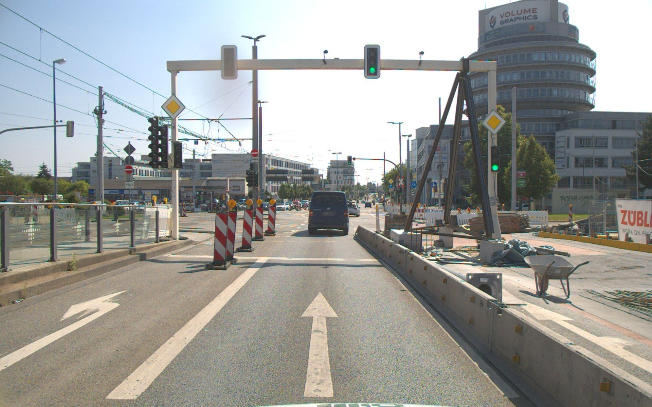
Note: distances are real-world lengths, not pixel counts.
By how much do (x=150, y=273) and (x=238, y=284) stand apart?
239 centimetres

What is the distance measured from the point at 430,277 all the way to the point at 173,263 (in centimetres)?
683

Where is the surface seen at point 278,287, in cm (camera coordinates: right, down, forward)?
(-93, 149, 973)

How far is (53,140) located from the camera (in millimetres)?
43805

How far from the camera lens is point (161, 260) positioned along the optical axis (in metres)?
13.4

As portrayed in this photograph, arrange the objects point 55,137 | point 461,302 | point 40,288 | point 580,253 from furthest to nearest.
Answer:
1. point 55,137
2. point 580,253
3. point 40,288
4. point 461,302

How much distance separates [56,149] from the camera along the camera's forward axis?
4427 centimetres

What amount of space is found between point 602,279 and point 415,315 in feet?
19.6

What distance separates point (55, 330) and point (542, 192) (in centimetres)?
7026

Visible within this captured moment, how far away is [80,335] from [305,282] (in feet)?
16.1

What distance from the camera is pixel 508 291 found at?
31.0ft

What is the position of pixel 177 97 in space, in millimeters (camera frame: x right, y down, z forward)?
(-5163, -3286, 18393)

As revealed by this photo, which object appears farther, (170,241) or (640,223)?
(640,223)

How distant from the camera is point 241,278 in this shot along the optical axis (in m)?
10.7

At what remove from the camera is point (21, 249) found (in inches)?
516

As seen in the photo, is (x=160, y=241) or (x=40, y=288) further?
(x=160, y=241)

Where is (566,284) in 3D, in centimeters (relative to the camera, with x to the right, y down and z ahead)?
(473, 161, 1104)

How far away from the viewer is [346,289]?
9632 millimetres

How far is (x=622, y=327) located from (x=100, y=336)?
656 cm

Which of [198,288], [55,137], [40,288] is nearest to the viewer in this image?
[40,288]

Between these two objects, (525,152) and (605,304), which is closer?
(605,304)

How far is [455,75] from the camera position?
18.5 m

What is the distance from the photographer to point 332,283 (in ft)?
33.4
